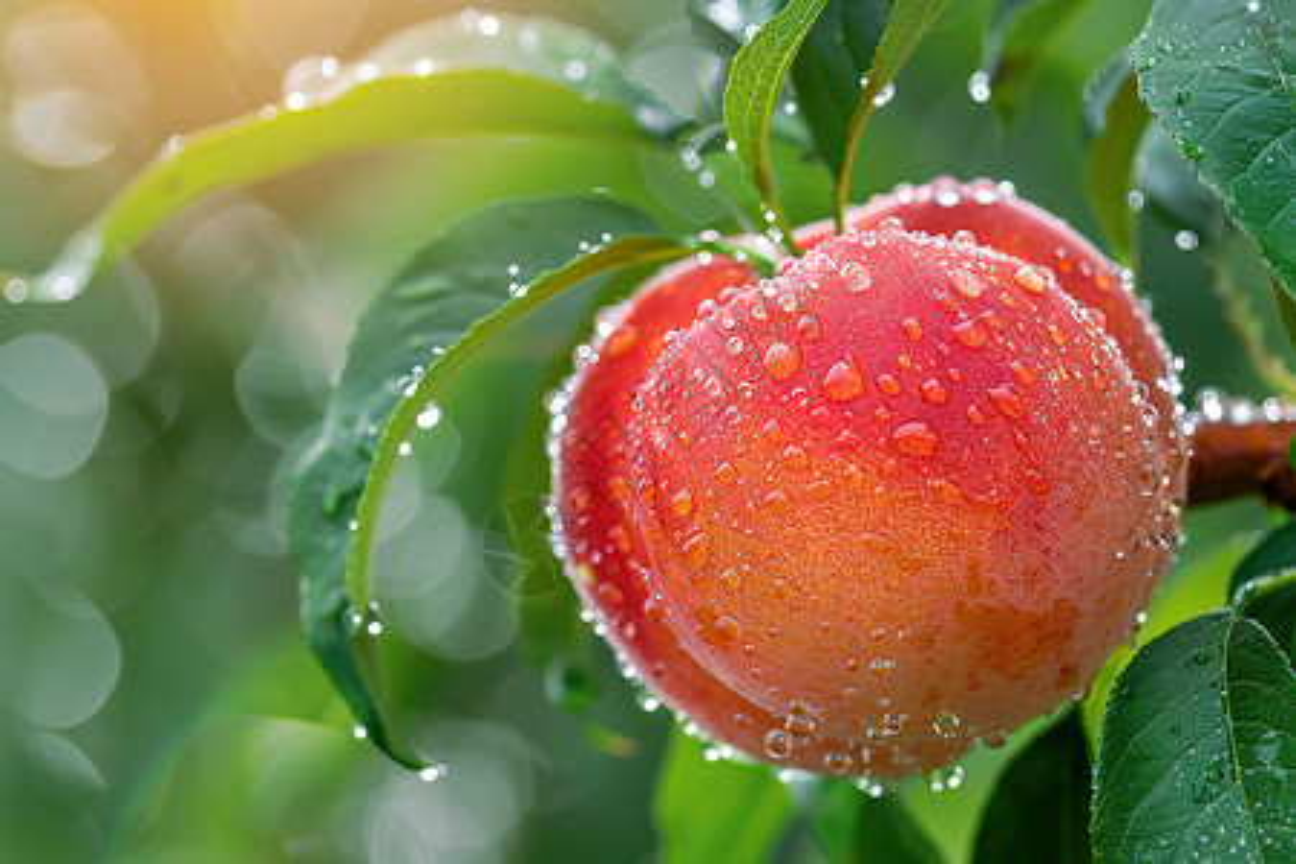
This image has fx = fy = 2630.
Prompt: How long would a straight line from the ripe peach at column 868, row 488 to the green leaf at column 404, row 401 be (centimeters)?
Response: 5.5 cm

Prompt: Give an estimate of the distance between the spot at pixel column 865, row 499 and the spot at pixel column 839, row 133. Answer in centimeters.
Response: 6.0 cm

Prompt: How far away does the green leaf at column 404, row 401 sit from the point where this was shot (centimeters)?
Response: 30.6 cm

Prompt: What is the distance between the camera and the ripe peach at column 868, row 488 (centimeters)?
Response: 29.5 cm

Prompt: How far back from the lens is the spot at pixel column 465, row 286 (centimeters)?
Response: 33.5 cm

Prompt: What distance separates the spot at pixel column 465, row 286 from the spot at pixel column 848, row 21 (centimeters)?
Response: 5.9 cm

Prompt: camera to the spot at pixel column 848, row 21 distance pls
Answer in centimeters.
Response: 32.6 cm

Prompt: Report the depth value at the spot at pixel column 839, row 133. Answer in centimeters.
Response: 33.4 cm

